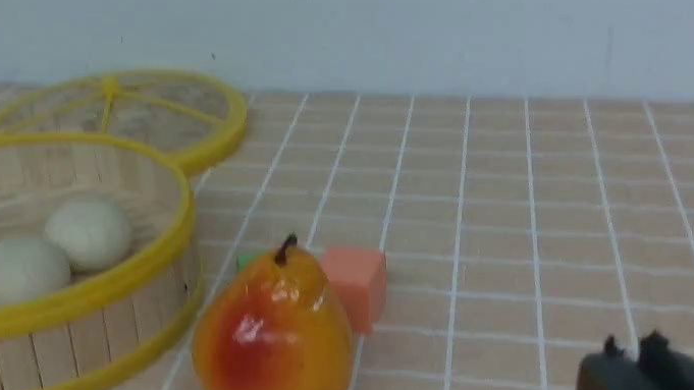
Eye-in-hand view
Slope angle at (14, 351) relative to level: 88°
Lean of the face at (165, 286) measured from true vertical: 1°
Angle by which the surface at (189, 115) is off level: 9°
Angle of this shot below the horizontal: 29°
